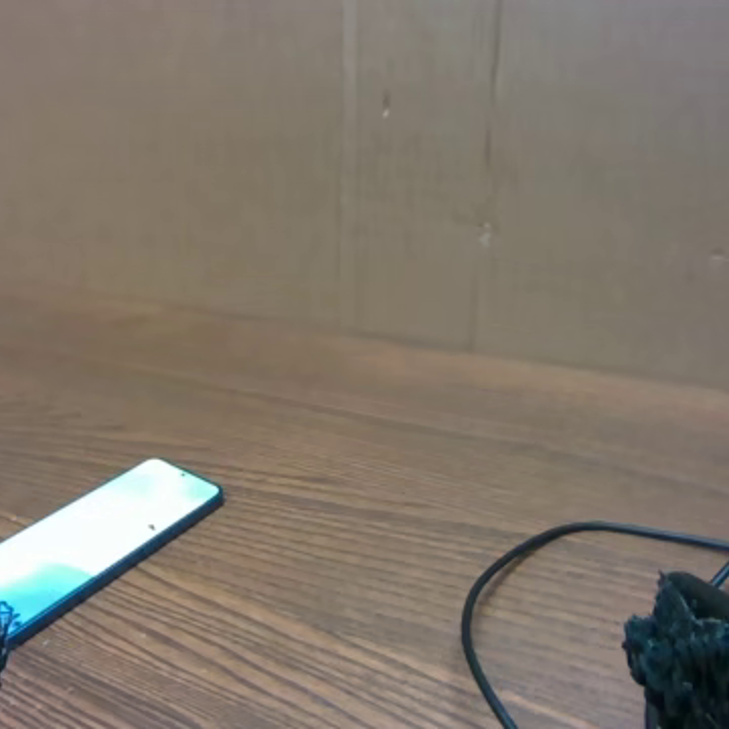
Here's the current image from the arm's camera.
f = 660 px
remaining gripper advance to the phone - 245 mm
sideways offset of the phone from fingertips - left 141 mm
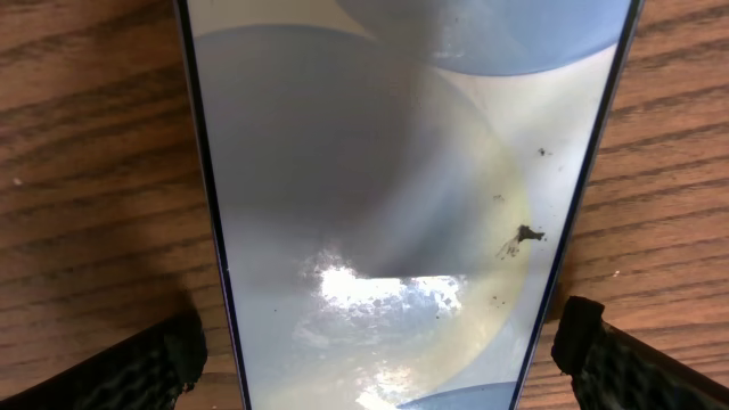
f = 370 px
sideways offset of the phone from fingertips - right 8 mm
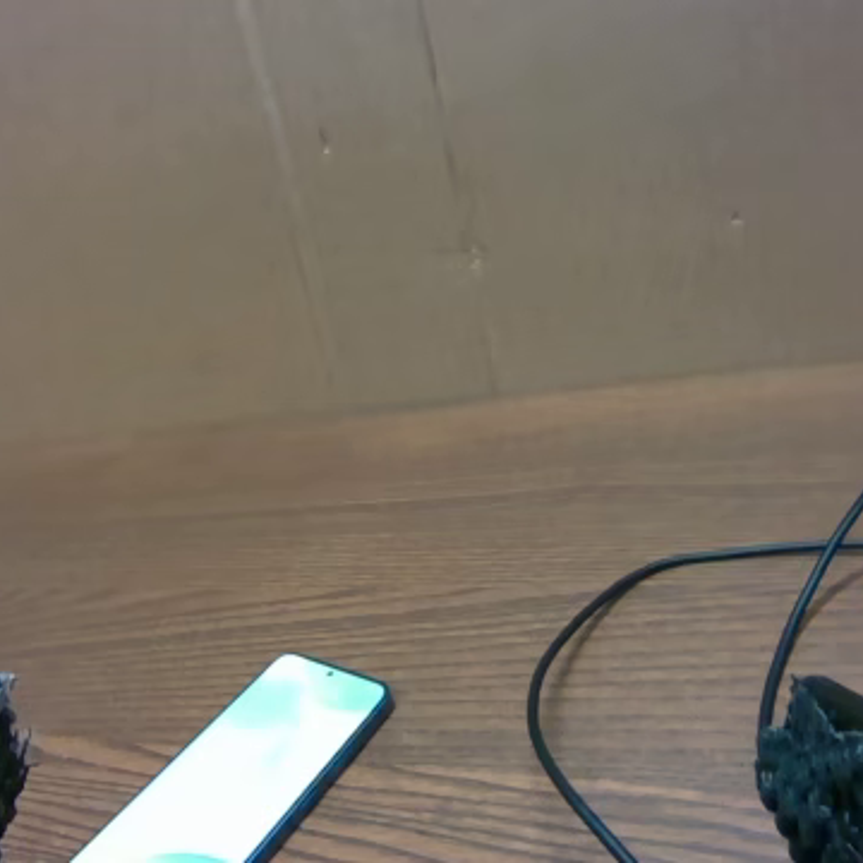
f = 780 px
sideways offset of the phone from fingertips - left 74 mm
